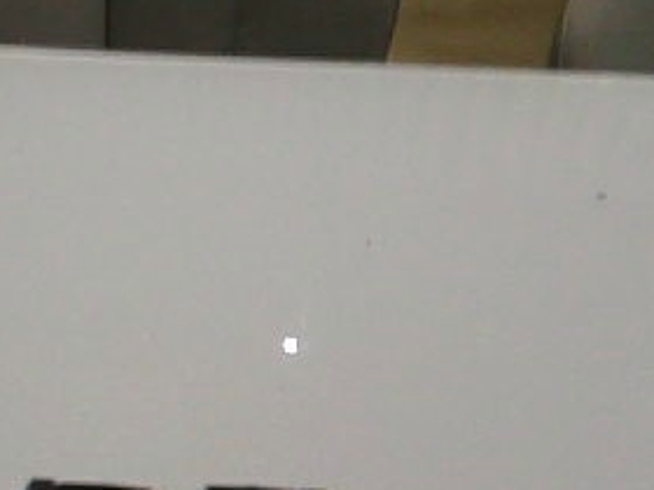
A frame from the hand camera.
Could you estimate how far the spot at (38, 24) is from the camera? 106.9 cm
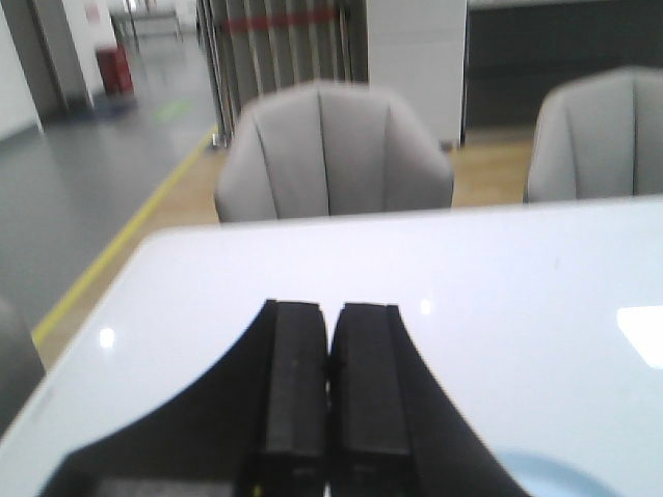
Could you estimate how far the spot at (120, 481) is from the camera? 6.2 cm
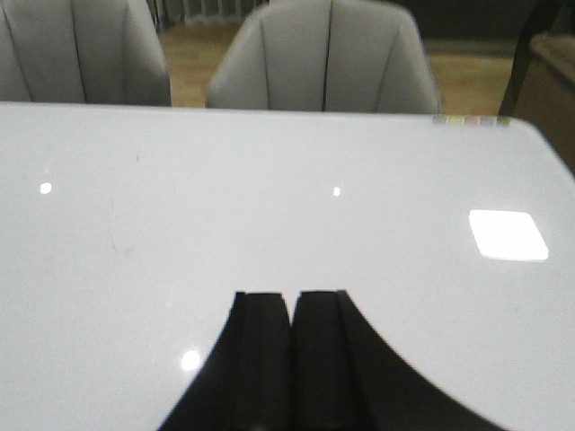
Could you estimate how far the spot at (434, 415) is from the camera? 7.2 cm
